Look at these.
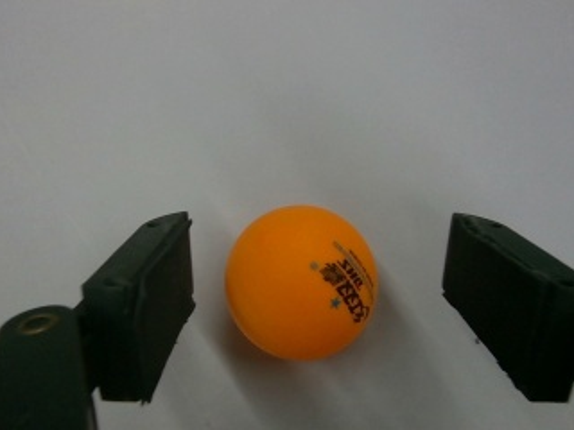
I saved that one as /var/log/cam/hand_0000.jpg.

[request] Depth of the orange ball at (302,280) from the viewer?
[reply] 3.3 inches
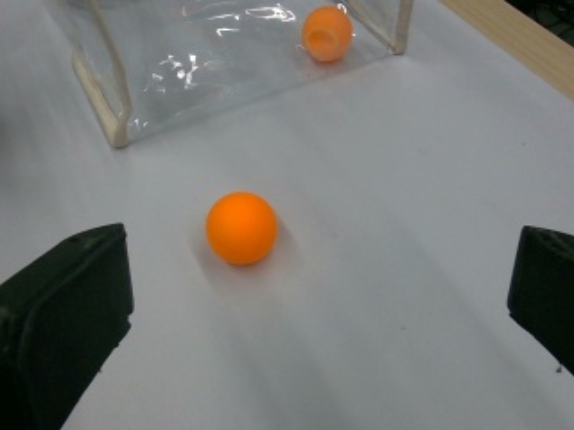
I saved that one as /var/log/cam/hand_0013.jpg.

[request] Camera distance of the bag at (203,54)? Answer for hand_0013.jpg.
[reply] 12.7 inches
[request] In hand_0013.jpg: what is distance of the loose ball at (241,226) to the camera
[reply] 7.9 inches
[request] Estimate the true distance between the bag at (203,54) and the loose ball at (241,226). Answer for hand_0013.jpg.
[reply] 7.5 inches
